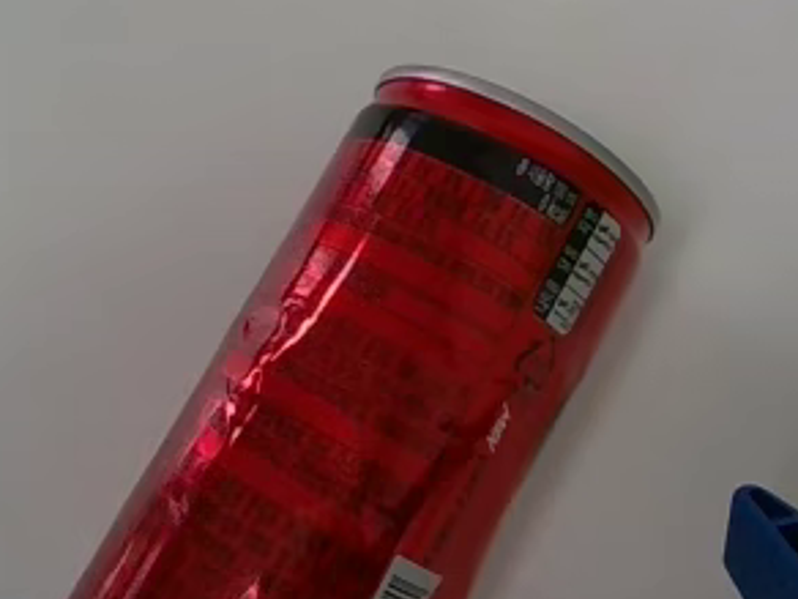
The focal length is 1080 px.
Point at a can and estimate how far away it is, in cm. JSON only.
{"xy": [362, 425], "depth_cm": 14.7}
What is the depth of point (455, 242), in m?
0.152
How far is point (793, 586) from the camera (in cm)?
12.2
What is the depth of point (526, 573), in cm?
18.4
